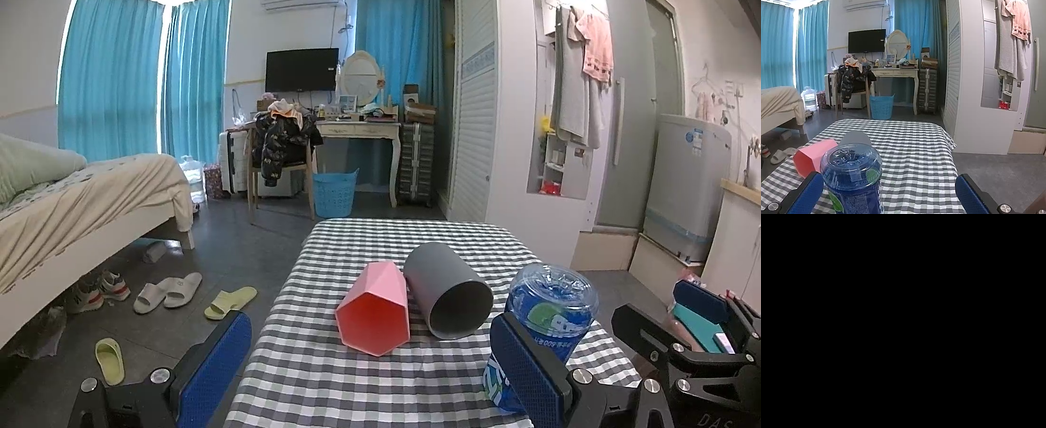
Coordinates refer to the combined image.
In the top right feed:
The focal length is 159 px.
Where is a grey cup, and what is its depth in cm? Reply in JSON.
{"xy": [855, 139], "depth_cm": 30.6}
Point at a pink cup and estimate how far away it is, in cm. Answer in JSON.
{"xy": [813, 157], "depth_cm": 25.4}
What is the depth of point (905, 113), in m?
2.42
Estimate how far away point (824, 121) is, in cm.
211.9
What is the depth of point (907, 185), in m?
0.27
